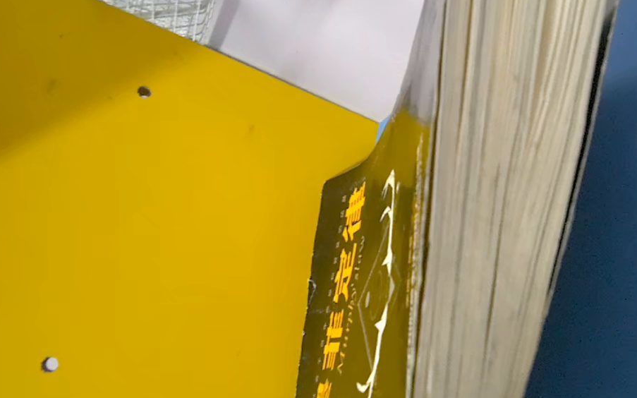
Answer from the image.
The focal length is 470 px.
pixel 17,177-pixel 491,130 closer to camera: pixel 491,130
farther from lens, pixel 22,106 or pixel 537,3: pixel 22,106
pixel 214,384 distance from viewpoint (cm): 24.8
distance camera to pixel 29,196 (cm): 25.1
Distance (pixel 132,294, pixel 17,177) (cm): 6.7
pixel 132,294 z distance from camera (cm): 25.0
